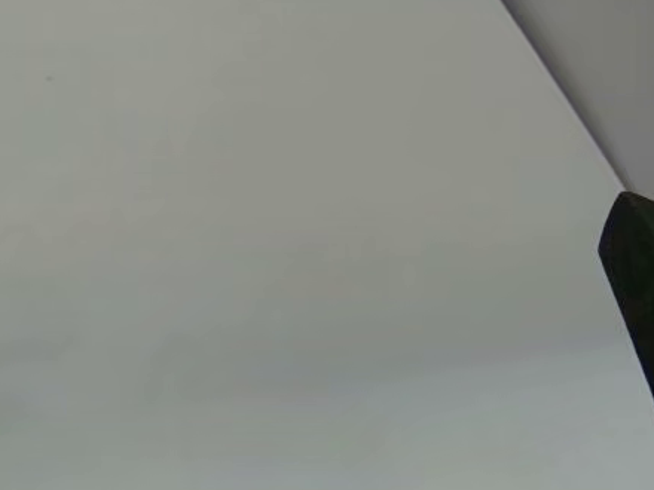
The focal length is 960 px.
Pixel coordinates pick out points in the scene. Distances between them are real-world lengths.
Between the spot at (34, 95) and the spot at (376, 153), the distance is 0.20 m.
The actual distance between the spot at (115, 484) and the spot at (572, 314) is close to 0.20 m.
The distance from the camera to the spot at (648, 30) is 0.48 m.
The spot at (34, 95) sits 0.54 m from the camera.
The nearer to the camera, of the spot at (538, 58) and the spot at (376, 153), is the spot at (376, 153).
